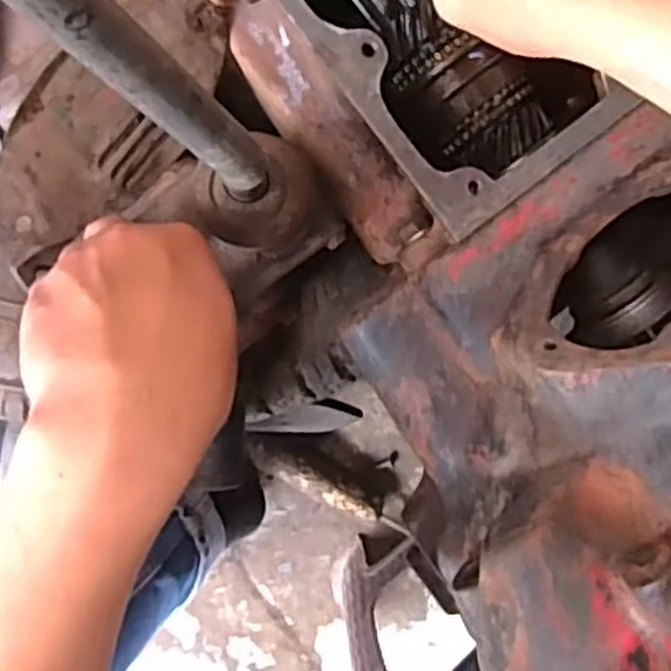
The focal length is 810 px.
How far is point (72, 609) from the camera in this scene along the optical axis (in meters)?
0.270

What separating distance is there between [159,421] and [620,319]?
0.886 feet

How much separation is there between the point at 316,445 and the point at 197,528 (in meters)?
0.171

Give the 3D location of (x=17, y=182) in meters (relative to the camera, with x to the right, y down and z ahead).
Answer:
(-0.158, -0.078, 0.398)

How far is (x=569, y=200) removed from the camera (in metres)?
0.400

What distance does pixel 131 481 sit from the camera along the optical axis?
10.92 inches

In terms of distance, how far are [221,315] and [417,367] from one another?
5.63 inches

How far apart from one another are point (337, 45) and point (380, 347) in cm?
15.9

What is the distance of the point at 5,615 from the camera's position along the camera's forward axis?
26.6 cm

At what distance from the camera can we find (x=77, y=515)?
0.891ft

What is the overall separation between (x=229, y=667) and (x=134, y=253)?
2.021 feet

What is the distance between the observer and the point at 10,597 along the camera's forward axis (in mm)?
267

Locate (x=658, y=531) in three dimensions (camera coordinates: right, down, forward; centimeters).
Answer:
(12.8, 7.4, 33.4)

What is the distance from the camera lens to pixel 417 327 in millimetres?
433

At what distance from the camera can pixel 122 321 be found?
30.1 centimetres

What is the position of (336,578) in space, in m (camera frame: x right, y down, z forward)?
(0.001, 0.223, 0.810)

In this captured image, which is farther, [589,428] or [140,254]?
[589,428]

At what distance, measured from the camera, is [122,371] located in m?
0.289

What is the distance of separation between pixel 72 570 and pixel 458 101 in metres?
0.306
